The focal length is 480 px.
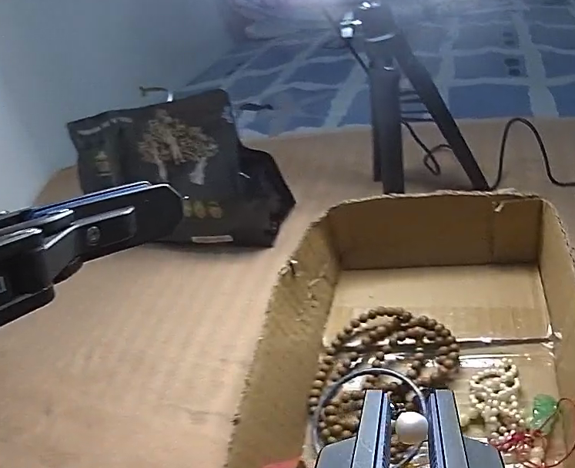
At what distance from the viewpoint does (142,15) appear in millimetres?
897

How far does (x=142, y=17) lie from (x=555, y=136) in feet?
2.73

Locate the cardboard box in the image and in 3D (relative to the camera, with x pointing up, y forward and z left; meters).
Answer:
[563,298], at (-0.036, 0.241, -0.160)

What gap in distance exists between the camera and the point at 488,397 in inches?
9.53

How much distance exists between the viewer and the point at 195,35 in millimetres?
1067

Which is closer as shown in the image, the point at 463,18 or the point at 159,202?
the point at 159,202

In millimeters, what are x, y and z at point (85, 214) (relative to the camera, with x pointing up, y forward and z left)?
(7, 143, 66)

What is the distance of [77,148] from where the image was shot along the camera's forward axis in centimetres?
48.9

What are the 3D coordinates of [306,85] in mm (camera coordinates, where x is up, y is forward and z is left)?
(247, 768, -24)

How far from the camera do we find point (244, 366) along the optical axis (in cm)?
33.2

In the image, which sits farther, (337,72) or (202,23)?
(202,23)

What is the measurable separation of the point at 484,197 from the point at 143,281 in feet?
1.06

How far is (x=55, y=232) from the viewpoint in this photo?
0.12 m

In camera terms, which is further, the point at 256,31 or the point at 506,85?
the point at 256,31

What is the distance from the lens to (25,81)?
0.67 meters

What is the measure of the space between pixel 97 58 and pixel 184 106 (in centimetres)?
55.5

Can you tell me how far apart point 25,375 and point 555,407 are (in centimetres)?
45.6

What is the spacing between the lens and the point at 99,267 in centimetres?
50.4
